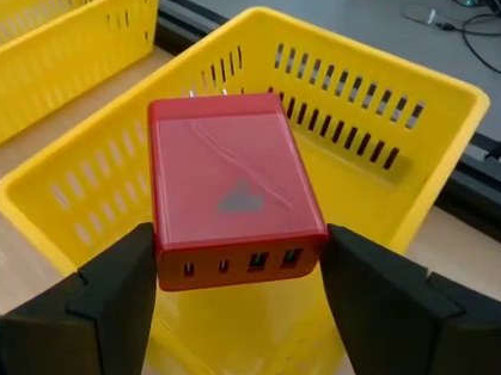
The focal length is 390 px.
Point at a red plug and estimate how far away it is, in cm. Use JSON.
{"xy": [242, 234], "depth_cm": 10.0}
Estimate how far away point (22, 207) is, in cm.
13.4
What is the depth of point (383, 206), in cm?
18.3
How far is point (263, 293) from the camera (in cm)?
16.1
